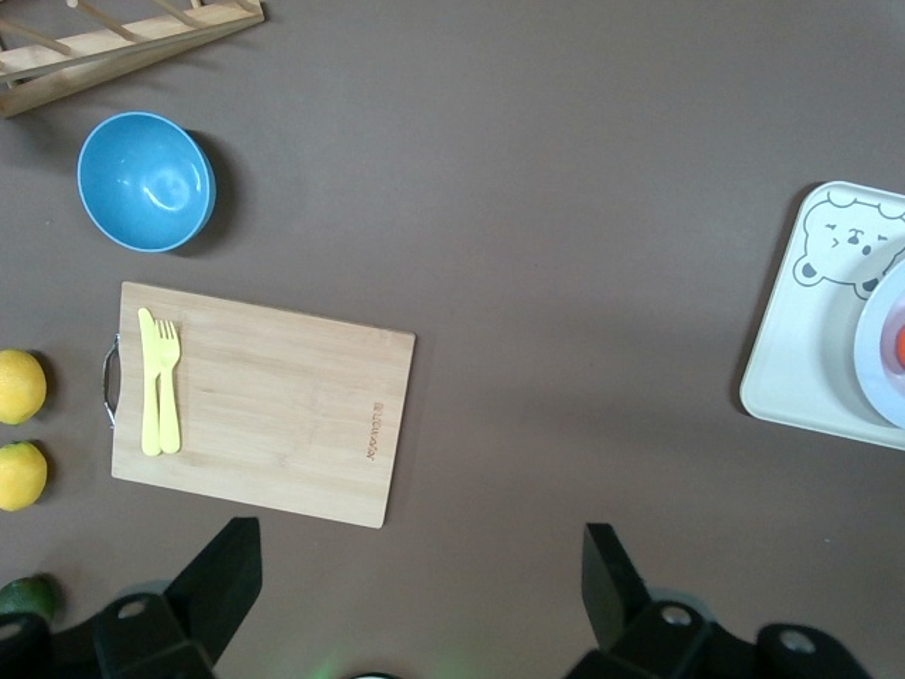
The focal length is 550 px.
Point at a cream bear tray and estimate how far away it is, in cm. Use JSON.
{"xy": [802, 382], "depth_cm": 61.5}
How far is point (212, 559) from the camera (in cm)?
12.4
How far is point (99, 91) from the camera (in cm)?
57.8
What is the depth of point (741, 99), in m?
0.564
